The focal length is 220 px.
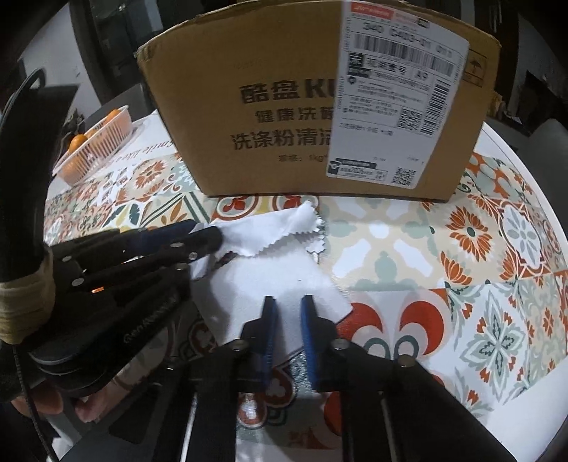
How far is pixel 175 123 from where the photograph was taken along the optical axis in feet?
0.404

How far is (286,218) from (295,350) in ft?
0.286

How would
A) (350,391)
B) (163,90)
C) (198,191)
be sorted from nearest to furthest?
1. (350,391)
2. (163,90)
3. (198,191)

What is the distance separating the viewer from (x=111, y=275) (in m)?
0.076

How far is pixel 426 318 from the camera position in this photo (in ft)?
0.369

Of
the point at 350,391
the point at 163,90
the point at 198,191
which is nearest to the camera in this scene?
the point at 350,391

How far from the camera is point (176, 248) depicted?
112 mm

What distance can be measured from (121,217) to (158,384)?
0.762ft

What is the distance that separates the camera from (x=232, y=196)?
19.0 centimetres

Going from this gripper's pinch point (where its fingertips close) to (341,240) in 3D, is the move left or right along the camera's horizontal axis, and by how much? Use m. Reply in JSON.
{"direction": "right", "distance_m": 0.037}

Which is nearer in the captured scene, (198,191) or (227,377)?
(227,377)

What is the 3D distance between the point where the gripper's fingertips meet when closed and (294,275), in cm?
2.0

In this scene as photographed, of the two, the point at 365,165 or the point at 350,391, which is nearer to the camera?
the point at 350,391

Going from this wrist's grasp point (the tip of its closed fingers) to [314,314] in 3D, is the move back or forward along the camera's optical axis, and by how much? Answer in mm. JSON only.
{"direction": "back", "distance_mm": 23}

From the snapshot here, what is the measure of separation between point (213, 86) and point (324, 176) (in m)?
0.101

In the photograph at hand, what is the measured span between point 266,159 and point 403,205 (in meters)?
0.116

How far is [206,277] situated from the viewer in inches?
5.71

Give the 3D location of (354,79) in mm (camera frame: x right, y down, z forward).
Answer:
(37, -90, 90)

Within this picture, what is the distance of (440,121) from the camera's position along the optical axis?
97mm

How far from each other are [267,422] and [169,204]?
0.690 feet

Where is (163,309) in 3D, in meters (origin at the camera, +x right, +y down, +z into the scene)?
(-0.051, 0.026, 0.076)

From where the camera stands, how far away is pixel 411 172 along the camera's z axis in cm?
13.7

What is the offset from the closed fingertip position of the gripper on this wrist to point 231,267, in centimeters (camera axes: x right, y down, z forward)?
(-3.9, -2.1, 1.8)

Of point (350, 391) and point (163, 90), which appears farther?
point (163, 90)

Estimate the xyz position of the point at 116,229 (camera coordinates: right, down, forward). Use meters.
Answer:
(-0.129, -0.012, 0.128)

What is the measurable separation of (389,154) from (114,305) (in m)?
0.173

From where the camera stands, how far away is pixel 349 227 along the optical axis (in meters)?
0.156
